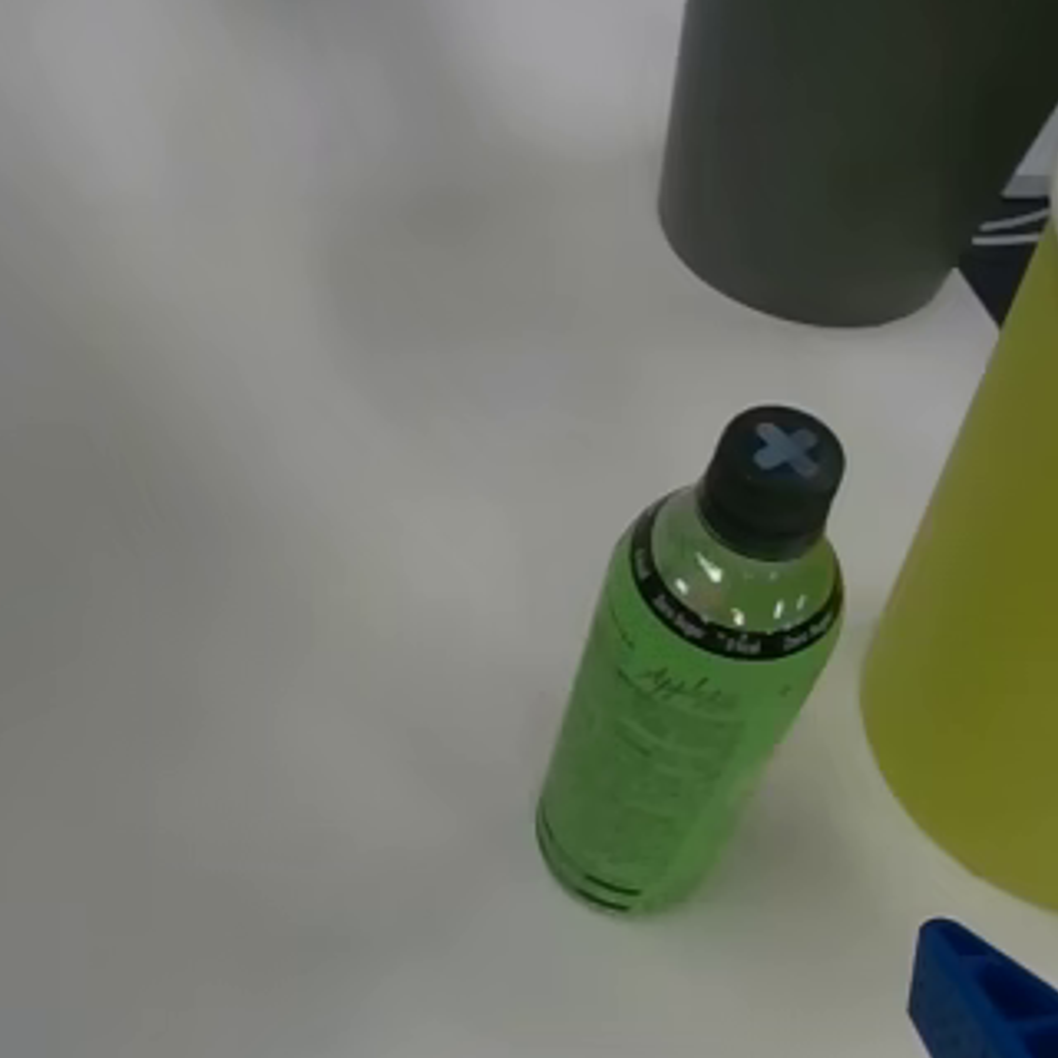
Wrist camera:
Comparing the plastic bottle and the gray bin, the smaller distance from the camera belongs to the plastic bottle.
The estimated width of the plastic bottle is 6.0 centimetres.
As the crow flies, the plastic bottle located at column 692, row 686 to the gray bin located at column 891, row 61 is 31.9 centimetres.
